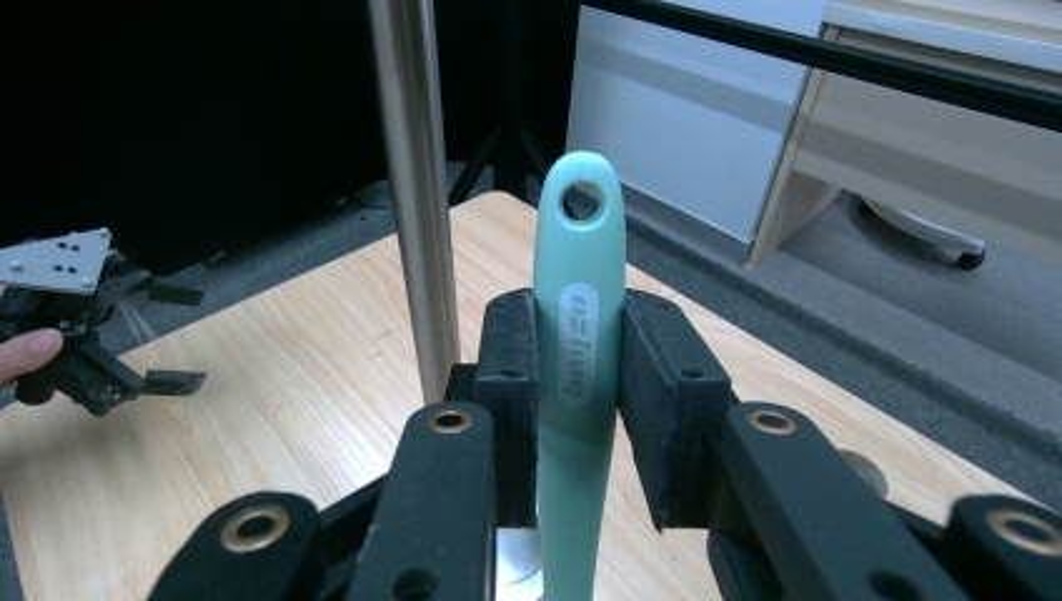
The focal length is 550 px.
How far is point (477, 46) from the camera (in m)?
1.626
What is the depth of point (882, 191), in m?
1.282
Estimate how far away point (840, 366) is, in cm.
133.9
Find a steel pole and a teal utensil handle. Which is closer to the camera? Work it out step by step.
Steel pole: pixel (396, 63), depth ≈ 14.2 cm
Teal utensil handle: pixel (579, 244), depth ≈ 9.4 cm
Depths: 9.4 < 14.2
Closer to the camera: teal utensil handle
